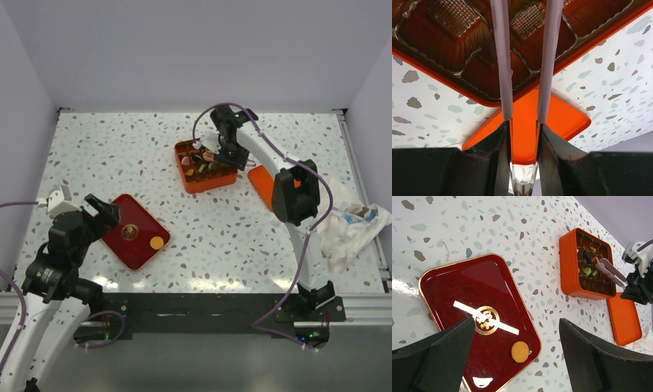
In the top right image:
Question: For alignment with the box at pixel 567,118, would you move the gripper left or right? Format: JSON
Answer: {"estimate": "right"}

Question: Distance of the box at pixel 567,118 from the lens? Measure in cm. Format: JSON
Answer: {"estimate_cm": 29.6}

